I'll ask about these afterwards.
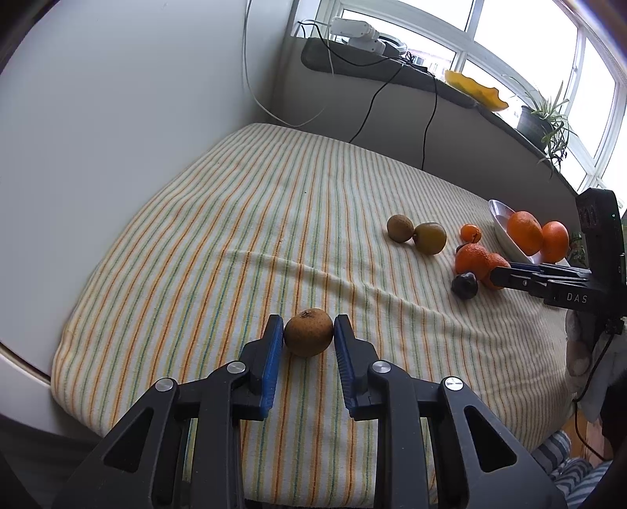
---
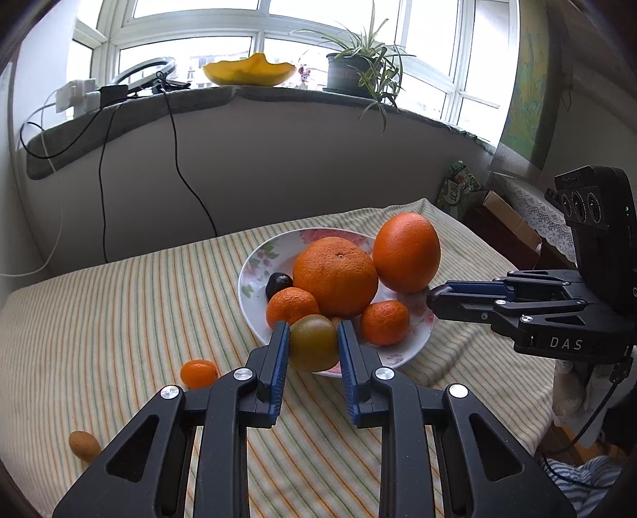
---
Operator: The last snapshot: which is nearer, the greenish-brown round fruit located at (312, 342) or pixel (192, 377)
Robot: The greenish-brown round fruit located at (312, 342)
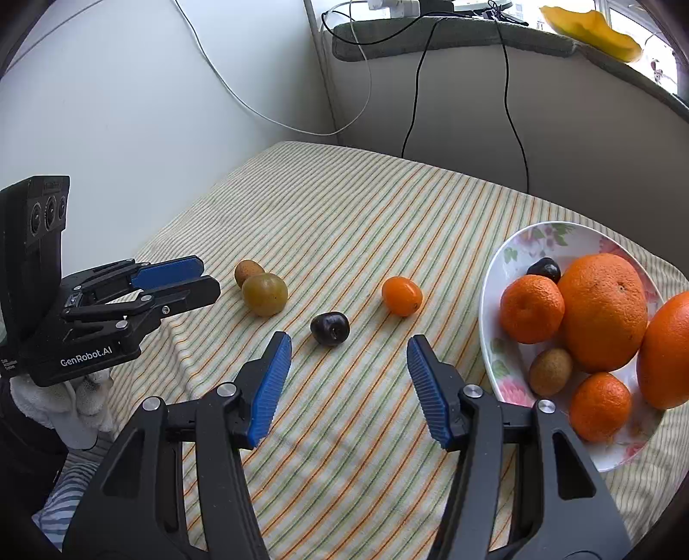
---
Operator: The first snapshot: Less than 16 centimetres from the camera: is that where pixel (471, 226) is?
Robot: No
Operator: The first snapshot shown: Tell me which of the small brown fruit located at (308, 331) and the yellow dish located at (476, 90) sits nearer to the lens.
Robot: The small brown fruit
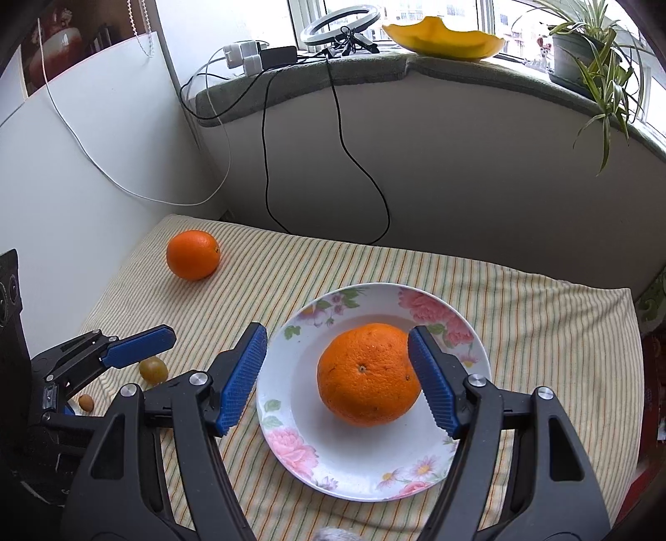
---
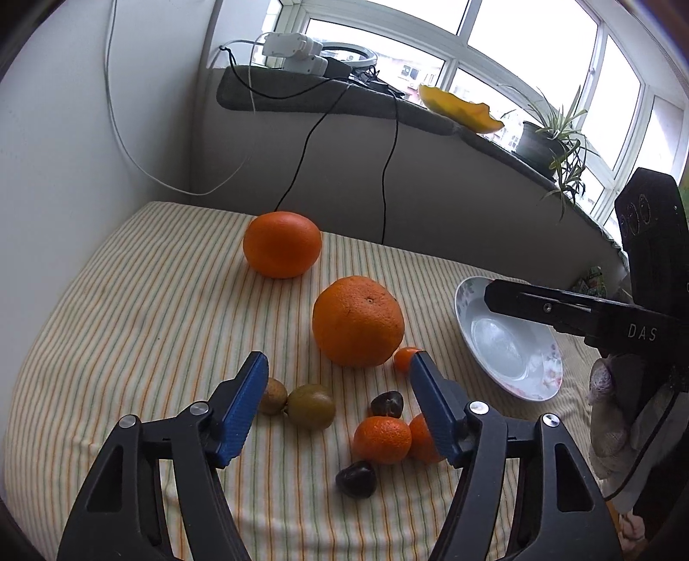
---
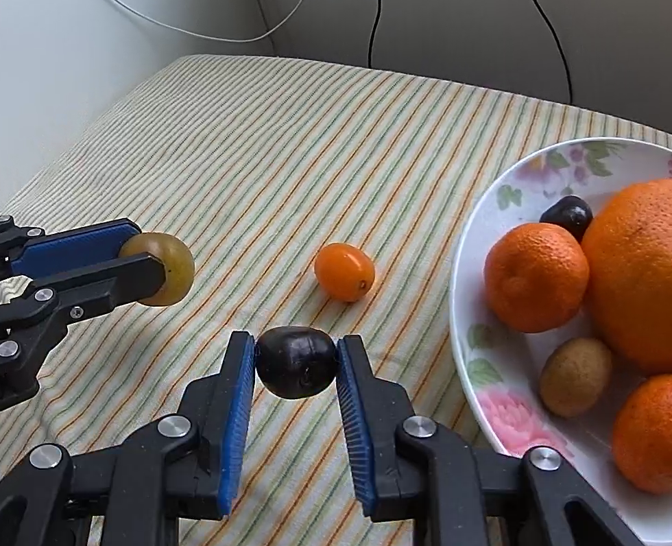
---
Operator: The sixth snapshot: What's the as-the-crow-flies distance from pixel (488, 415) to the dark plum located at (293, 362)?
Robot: 6.1 centimetres
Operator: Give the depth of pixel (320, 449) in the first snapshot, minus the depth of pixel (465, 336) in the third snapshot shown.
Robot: -6.1 centimetres
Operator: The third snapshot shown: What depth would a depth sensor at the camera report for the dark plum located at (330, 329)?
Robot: 15.8 centimetres
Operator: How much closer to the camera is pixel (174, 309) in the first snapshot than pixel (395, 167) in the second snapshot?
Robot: 49.3 centimetres
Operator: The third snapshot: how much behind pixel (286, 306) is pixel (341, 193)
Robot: 8.3 centimetres
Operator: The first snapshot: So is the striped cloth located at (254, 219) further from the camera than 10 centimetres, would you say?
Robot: Yes
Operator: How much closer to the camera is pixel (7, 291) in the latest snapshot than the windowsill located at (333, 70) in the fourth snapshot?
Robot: 6.1 centimetres
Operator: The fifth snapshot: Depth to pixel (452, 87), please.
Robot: 90.6 centimetres
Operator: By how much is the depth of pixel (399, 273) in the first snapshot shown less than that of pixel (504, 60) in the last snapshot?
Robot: 20.6 centimetres
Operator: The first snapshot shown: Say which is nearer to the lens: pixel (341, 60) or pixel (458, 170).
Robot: Pixel (341, 60)
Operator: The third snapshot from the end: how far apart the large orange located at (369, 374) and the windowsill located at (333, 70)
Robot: 37.6 centimetres
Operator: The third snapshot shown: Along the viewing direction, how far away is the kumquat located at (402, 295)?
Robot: 16.3 centimetres
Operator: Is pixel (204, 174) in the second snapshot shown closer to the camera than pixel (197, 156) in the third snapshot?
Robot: No
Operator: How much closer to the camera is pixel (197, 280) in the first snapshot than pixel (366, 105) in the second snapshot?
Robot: 31.3 centimetres
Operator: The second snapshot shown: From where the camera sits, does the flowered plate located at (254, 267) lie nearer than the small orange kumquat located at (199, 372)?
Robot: No
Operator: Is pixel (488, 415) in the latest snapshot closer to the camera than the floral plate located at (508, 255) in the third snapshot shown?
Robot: Yes
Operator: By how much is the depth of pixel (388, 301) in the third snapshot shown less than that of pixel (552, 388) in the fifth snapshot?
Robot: 3.6 centimetres
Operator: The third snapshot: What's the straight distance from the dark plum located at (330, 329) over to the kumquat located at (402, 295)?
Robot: 4.8 centimetres
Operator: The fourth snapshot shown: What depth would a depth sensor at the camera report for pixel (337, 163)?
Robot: 41.5 centimetres
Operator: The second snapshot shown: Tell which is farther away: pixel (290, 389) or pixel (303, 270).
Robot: Pixel (303, 270)
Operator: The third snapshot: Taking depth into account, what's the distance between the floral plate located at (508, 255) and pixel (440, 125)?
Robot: 34.1 centimetres
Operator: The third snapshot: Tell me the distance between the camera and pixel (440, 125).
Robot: 38.5 centimetres
